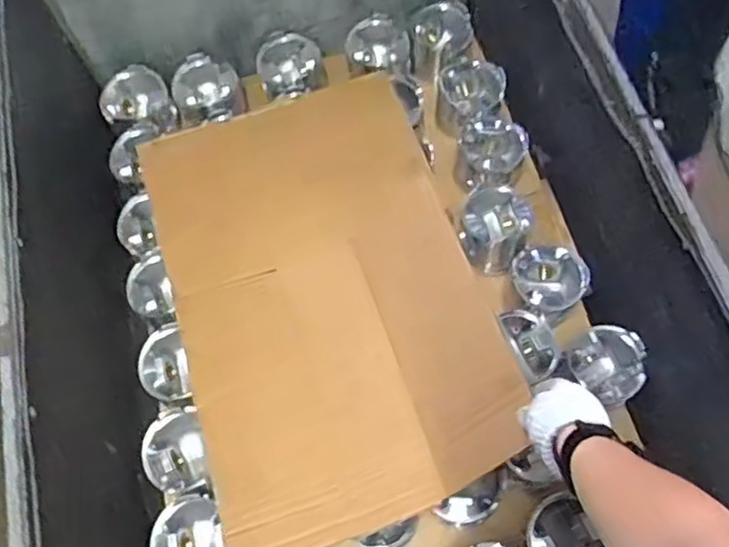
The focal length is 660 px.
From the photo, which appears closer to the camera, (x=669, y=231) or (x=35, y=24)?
(x=669, y=231)

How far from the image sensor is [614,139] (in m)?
0.814

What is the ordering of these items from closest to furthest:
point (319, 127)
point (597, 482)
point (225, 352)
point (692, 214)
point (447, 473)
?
point (597, 482) → point (692, 214) → point (447, 473) → point (225, 352) → point (319, 127)

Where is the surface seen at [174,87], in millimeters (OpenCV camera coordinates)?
(-327, -318, 1213)

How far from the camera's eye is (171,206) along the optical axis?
1080 mm

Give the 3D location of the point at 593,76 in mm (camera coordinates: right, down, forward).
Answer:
(283, -239, 822)

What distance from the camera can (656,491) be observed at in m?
0.443

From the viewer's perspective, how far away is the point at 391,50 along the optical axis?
1.265 m

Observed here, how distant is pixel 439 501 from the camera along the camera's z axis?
79.5cm

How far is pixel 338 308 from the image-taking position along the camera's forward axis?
945 millimetres

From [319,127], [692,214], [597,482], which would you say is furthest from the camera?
[319,127]

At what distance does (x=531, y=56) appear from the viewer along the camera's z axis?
109.5 cm

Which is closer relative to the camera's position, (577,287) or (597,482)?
(597,482)

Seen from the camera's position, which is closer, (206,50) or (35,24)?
(35,24)

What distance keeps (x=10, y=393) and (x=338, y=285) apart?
0.441 metres

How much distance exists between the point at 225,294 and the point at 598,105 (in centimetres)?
57.1

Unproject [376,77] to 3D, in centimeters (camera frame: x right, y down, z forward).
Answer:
(2.3, -32.9, 116.4)

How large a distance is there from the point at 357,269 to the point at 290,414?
0.230 metres

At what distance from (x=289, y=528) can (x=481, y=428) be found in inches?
10.70

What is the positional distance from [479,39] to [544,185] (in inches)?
11.71

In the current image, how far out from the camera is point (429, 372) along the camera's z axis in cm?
82.0

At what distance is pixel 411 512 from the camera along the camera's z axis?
801 mm

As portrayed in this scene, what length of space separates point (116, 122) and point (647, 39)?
90.5cm
